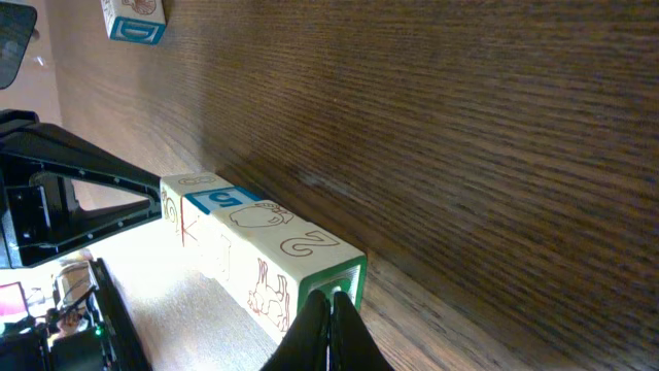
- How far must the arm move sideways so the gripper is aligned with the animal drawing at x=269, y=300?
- My estimate is 1.8 centimetres to the left.
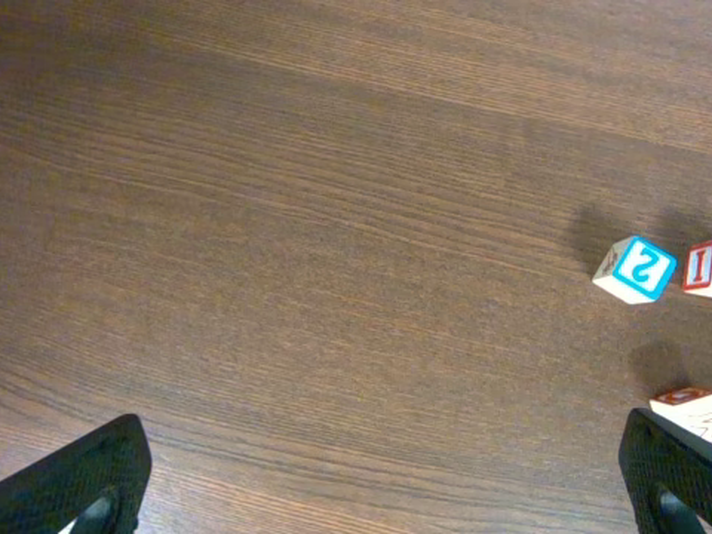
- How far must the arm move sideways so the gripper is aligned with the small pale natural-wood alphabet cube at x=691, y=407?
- My estimate is 17.4 centimetres to the right.
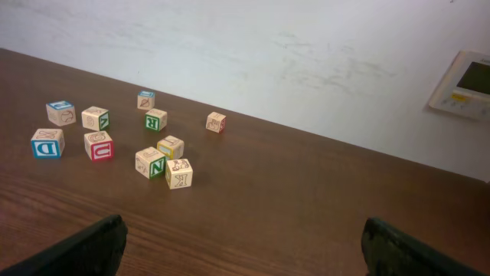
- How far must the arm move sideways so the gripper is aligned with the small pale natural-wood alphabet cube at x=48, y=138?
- My estimate is 26.7 centimetres to the left.
